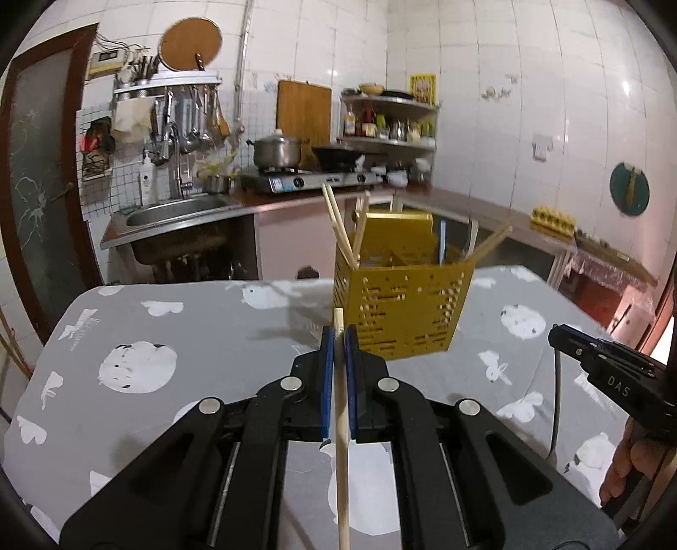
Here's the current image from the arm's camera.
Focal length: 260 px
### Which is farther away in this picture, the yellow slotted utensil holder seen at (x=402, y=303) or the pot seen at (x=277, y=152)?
The pot

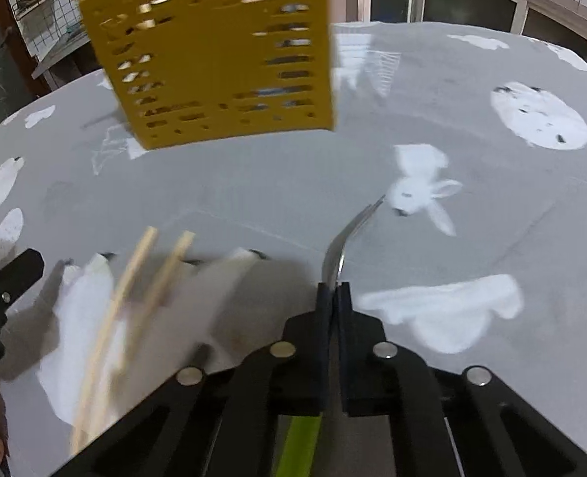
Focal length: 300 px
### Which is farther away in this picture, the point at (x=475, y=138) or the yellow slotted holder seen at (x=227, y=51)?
The point at (x=475, y=138)

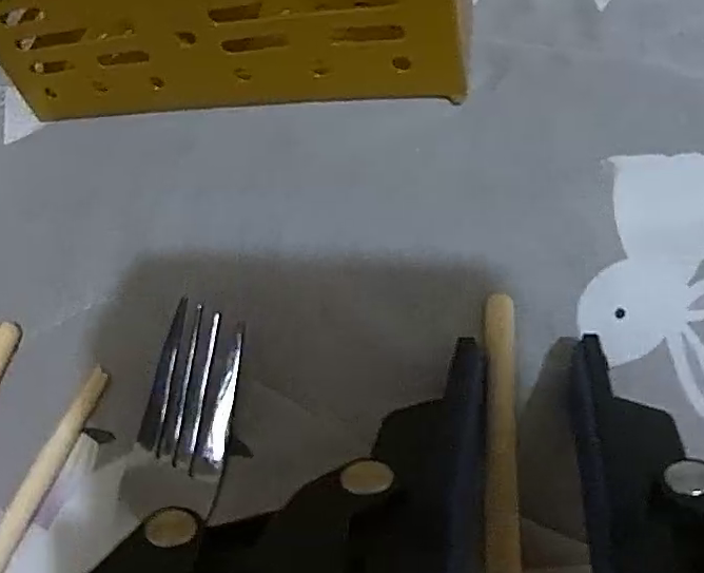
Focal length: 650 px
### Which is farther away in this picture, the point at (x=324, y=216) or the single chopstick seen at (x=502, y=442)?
The point at (x=324, y=216)

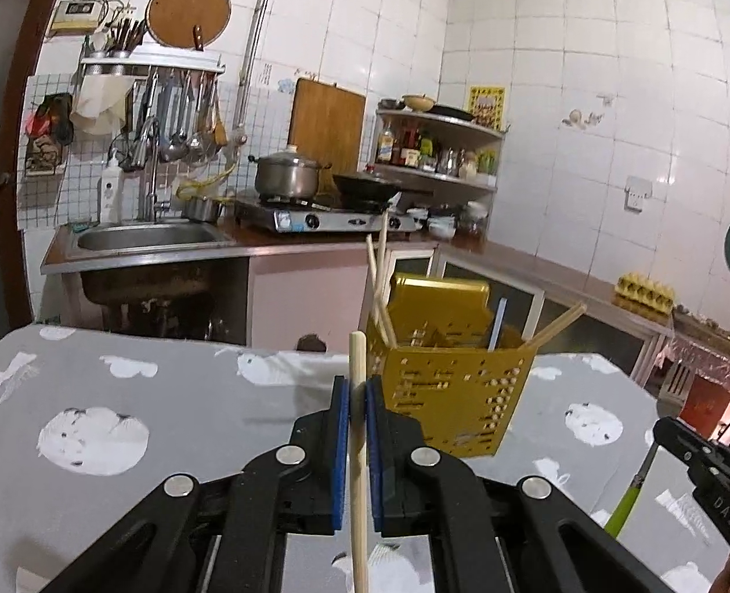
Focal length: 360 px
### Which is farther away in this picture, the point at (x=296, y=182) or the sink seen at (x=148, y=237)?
The point at (x=296, y=182)

